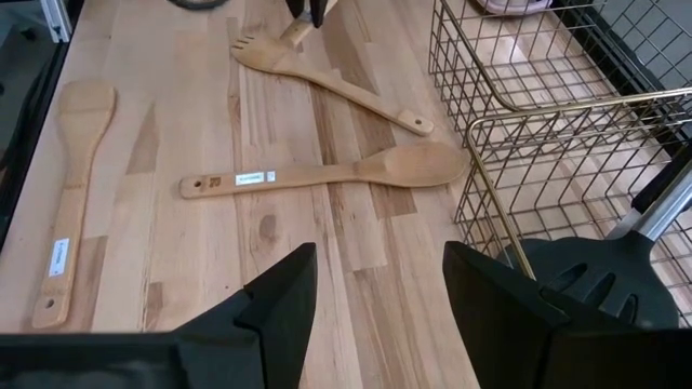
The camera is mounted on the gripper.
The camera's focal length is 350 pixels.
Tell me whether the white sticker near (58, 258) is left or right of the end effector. Left.
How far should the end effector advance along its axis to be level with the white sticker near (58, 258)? 185 millimeters.
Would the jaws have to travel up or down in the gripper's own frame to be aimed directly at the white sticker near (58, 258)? Down.
